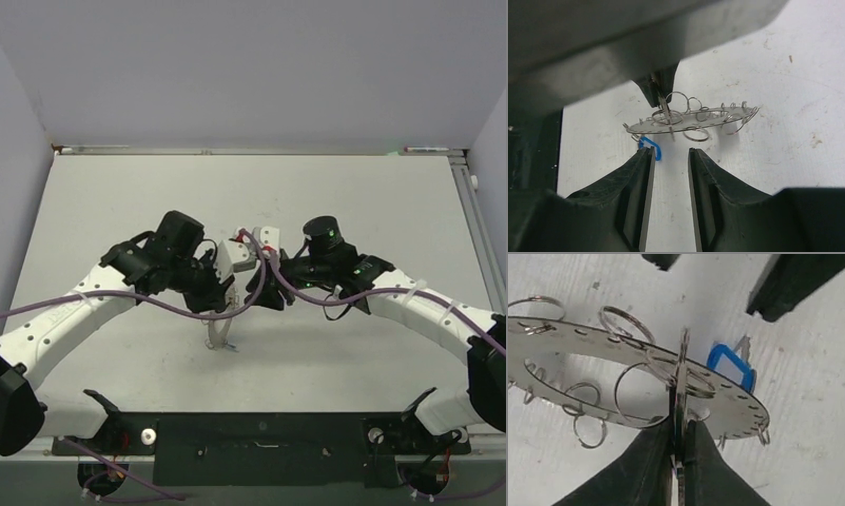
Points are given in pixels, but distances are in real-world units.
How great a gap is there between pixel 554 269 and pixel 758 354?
0.128 m

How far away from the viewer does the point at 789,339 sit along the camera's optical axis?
29.1 centimetres

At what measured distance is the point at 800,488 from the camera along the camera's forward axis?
308mm

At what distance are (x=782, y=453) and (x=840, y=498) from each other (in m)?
0.051

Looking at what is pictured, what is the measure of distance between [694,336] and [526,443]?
11.8cm

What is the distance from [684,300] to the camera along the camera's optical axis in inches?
11.17

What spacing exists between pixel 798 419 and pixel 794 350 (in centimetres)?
4.4

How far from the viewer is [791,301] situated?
11.1 centimetres

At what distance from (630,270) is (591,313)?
0.033 metres

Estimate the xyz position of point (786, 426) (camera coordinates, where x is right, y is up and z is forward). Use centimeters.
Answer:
(6.9, -2.9, 30.0)

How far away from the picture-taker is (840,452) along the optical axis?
306 millimetres

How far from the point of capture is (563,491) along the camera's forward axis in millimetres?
300

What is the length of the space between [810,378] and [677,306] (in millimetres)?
92

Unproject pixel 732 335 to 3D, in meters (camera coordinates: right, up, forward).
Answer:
(0.034, 0.026, 0.289)

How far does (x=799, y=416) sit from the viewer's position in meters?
0.300

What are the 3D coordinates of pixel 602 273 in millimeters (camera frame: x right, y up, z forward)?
(-41, 61, 279)

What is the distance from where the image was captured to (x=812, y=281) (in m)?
0.102

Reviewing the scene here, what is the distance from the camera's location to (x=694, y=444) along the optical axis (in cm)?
11.9
